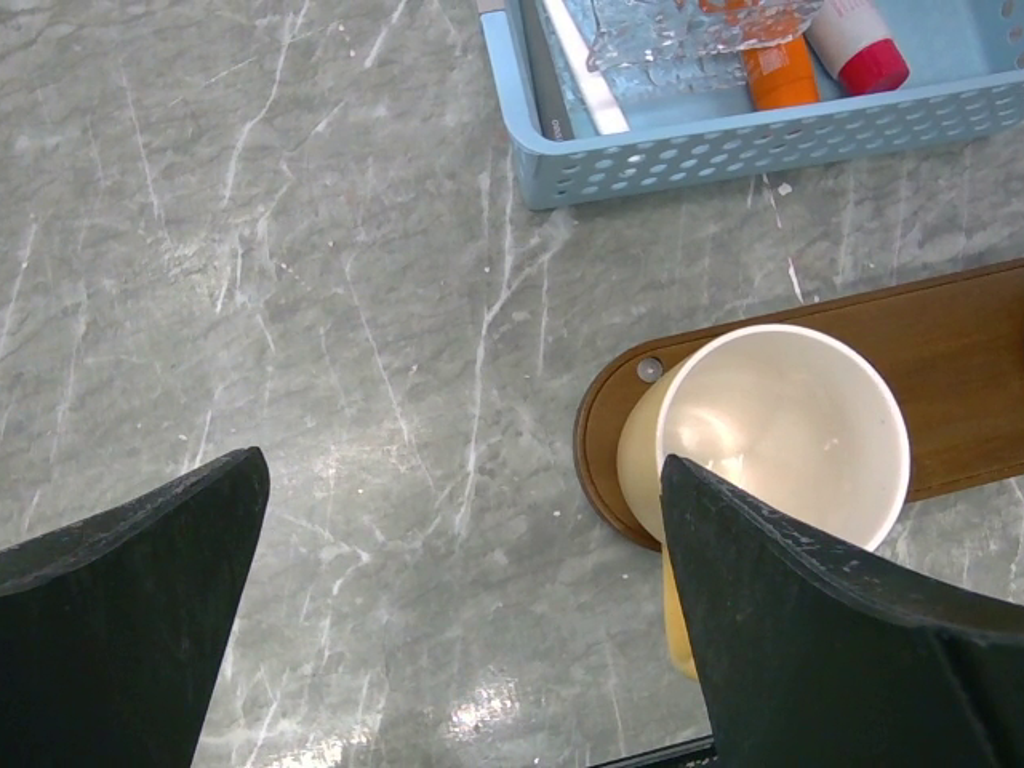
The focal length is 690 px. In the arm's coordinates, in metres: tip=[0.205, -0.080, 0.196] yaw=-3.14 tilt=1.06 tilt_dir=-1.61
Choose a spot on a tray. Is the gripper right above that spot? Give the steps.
Tray: pixel (941, 332)
Going straight down, the gripper lands at: (449, 491)
Offset right in the picture: about 0.233 m
Offset up in the picture: about 0.079 m
Picture right, in the arm's axes = (cos(yaw), sin(yaw)) = (cos(-3.14), sin(-3.14)) = (-1.000, -0.002)
Picture up, in the arm's axes = (-sin(yaw), cos(yaw)) = (0.002, -1.000)
Move = offset right * picture right + offset up * picture up = 0.233 * (-1.000, -0.002) + 0.079 * (0.002, -1.000) = (-0.233, -0.079) m
New position = tip + move = (0.205, -0.080) + (-0.233, -0.079) = (-0.028, -0.159) m
Length of the move = sqrt((-0.233)^2 + (-0.079)^2) = 0.246 m
Lined up (within 0.02 m)? 0.246 >= 0.02, so no
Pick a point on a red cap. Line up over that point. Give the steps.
Red cap: pixel (874, 72)
Going straight down, the gripper lands at: (449, 491)
Offset right in the picture: about 0.205 m
Offset up in the picture: about 0.208 m
Picture right, in the arm's axes = (cos(yaw), sin(yaw)) = (cos(-3.14), sin(-3.14)) = (-1.000, -0.002)
Picture up, in the arm's axes = (-sin(yaw), cos(yaw)) = (0.002, -1.000)
Move = offset right * picture right + offset up * picture up = 0.205 * (-1.000, -0.002) + 0.208 * (0.002, -1.000) = (-0.205, -0.208) m
New position = tip + move = (0.205, -0.080) + (-0.205, -0.208) = (0.000, -0.288) m
Length of the move = sqrt((-0.205)^2 + (-0.208)^2) = 0.292 m
Lined up to begin with (within 0.02 m)? 0.292 >= 0.02, so no
